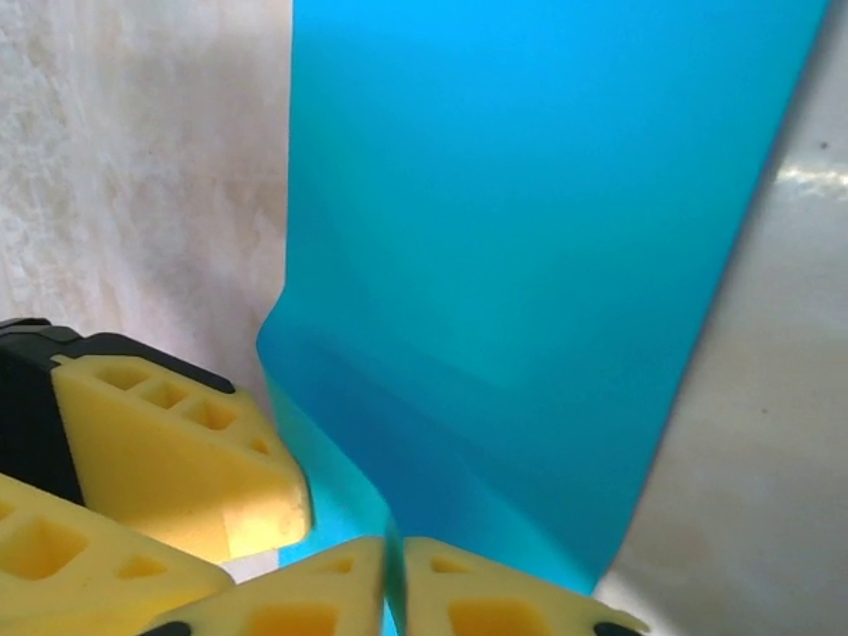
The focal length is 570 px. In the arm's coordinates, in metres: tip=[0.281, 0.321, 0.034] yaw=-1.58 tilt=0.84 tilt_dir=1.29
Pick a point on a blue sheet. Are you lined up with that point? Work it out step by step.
Blue sheet: pixel (523, 175)
Spot straight below the gripper: (475, 515)
Offset right in the picture ≈ 0.007 m
Offset up in the picture ≈ 0.062 m
Picture right, in the arm's axes = (cos(yaw), sin(yaw)) = (cos(-1.58), sin(-1.58)) = (-0.009, -1.000)
Picture up, in the arm's axes = (-sin(yaw), cos(yaw)) = (1.000, -0.009)
Move = offset right × picture right + offset up × picture up = 0.007 × (-0.009, -1.000) + 0.062 × (1.000, -0.009) = (0.062, -0.008) m
Target = tip + move = (0.281, 0.321) + (0.062, -0.008) = (0.343, 0.313) m
Distance to move = √(0.062² + (-0.008)²) = 0.063 m
Lined up (within 0.02 m)? 0.063 ≥ 0.02, so no
